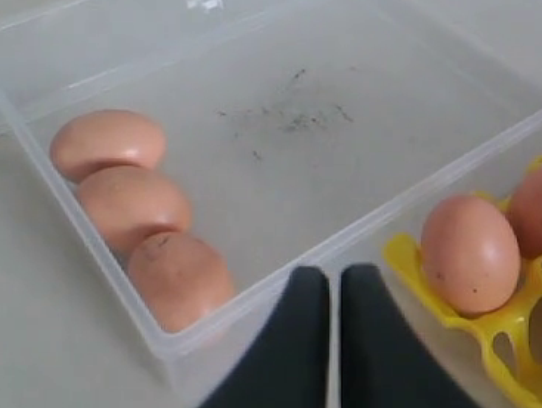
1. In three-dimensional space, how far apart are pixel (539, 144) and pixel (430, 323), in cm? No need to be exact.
14
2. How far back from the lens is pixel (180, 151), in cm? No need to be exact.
45
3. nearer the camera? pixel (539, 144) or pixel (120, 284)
pixel (120, 284)
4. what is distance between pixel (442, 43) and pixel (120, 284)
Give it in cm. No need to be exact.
31
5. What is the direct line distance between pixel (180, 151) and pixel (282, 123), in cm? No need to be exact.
7
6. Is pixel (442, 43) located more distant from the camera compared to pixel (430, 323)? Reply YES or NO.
YES
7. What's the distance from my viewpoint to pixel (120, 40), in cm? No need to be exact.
48
